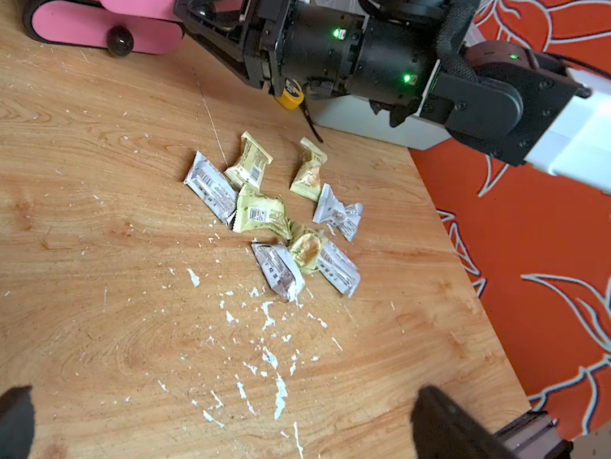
**Question:** Say the depth of the loose pile mid-table near x=281, y=218. Reply in plain English.
**Answer:** The loose pile mid-table near x=281, y=218 has a depth from the camera of 46.2cm.

**Question:** Tell me the distance from the viewpoint to pixel x=477, y=360. Reply in plain English.
**Answer:** Pixel x=477, y=360 sits 70.9cm from the camera.

**Question:** how far between pixel x=498, y=18 and the loose pile mid-table near x=281, y=218
Reply in plain English.
**Answer:** The distance of pixel x=498, y=18 from the loose pile mid-table near x=281, y=218 is about 68.7cm.

**Question:** Camera-to-pixel x=508, y=123 range? Reply in plain English.
**Answer:** Pixel x=508, y=123 sits 27.8cm from the camera.

**Question:** What distance is pixel x=260, y=16 from the camera at? Reply in plain English.
**Answer:** The range from the camera to pixel x=260, y=16 is 27.1cm.

**Question:** Let me know the depth of pixel x=251, y=272. Reply in plain English.
**Answer:** Measured from the camera, pixel x=251, y=272 is 42.8cm away.

